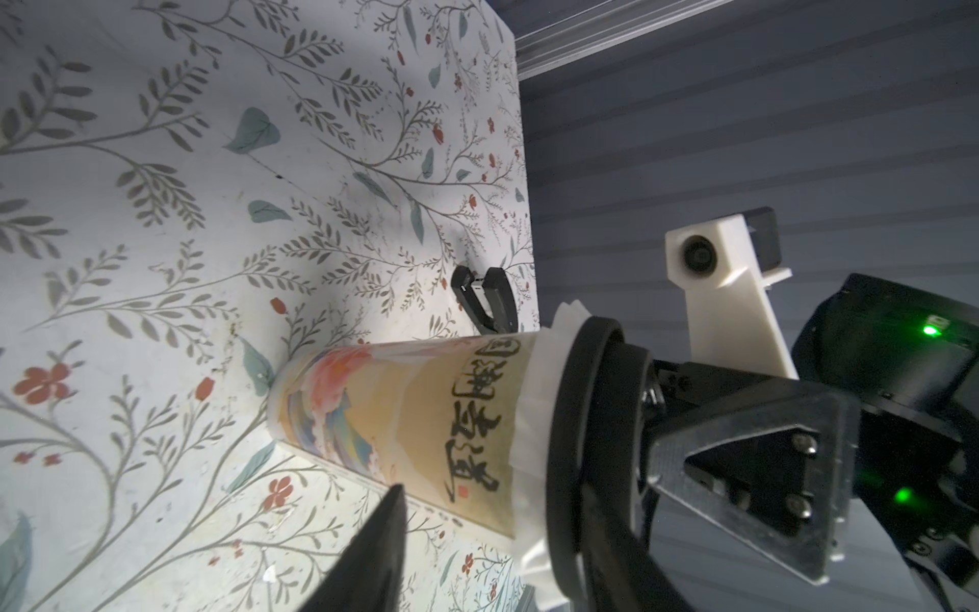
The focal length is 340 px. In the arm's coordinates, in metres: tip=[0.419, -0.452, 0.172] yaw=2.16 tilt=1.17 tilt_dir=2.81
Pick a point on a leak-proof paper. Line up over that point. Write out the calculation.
Leak-proof paper: at (534, 424)
Where the gripper would land: (488, 500)
Offset right in the picture ≈ 0.005 m
Offset up in the picture ≈ 0.018 m
Picture right, in the arm's axes = (cos(yaw), sin(yaw)) = (cos(2.16), sin(2.16)) = (-0.556, 0.831)
Picture up, in the arm's axes = (-sin(yaw), cos(yaw)) = (-0.831, -0.556)
Move = offset right × picture right + offset up × picture up = 0.005 × (-0.556, 0.831) + 0.018 × (-0.831, -0.556) = (-0.018, -0.006) m
Target = tip + move = (0.419, -0.452) + (-0.018, -0.006) = (0.401, -0.458) m
Distance to move = √((-0.018)² + (-0.006)²) = 0.019 m
Lined up to begin with (within 0.02 m)? 0.019 < 0.02, so yes
